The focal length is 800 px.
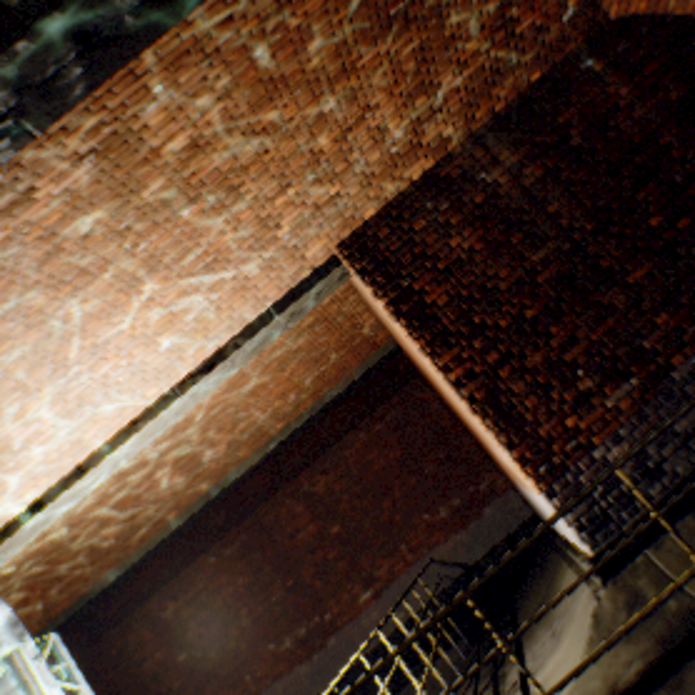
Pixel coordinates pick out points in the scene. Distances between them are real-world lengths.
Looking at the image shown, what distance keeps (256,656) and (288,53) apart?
48.6 ft

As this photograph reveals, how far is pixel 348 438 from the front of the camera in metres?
17.8

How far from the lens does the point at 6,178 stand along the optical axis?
4278 millimetres

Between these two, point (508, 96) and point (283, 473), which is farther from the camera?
point (283, 473)

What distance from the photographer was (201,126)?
5418mm

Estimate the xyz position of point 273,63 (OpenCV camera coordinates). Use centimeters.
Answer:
(-50, -195, 535)

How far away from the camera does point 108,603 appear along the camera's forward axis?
16896 millimetres

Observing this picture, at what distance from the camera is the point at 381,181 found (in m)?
7.70

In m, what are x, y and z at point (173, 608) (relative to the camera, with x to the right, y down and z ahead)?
(-3.73, 5.60, 17.91)

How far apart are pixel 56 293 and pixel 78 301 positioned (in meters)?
0.31

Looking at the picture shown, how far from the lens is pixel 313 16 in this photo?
5.15 m

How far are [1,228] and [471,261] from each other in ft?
14.6

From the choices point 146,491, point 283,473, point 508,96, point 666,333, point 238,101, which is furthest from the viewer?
point 283,473

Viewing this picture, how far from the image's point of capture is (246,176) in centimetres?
640

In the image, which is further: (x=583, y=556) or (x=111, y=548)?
(x=111, y=548)

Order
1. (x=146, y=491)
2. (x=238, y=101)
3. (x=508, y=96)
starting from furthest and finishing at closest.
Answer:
(x=146, y=491), (x=508, y=96), (x=238, y=101)

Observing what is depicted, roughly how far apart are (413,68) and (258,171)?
162 cm

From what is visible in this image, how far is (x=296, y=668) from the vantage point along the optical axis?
56.6ft

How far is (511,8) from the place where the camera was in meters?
6.87

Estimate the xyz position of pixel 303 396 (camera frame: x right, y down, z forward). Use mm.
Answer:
(-665, 724, 12684)

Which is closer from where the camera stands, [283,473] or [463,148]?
[463,148]

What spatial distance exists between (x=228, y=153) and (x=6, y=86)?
263cm

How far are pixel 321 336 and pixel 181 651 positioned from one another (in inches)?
380
